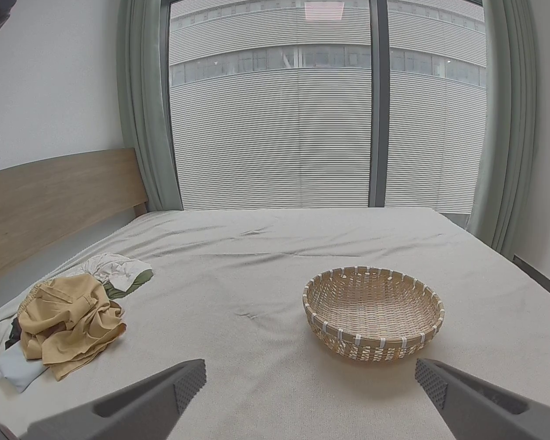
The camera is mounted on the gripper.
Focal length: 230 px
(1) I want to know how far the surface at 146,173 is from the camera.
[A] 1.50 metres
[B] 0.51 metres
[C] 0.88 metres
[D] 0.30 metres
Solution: [A]
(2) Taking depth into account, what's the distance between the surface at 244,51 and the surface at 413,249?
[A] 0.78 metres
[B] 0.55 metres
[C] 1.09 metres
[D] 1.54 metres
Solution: [D]
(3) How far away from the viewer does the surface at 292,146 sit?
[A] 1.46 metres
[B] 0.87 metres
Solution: [A]
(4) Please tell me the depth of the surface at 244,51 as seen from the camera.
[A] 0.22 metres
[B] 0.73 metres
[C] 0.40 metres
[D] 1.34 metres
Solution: [D]
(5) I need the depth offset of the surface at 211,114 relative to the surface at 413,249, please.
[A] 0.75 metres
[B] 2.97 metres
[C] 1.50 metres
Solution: [A]
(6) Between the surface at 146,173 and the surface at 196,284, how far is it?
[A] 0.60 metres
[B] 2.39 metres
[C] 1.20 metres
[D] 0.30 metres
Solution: [C]
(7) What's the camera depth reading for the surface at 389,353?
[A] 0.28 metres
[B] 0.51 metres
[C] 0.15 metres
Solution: [A]
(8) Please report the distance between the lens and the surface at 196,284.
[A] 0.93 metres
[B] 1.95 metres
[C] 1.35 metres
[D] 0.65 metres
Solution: [D]
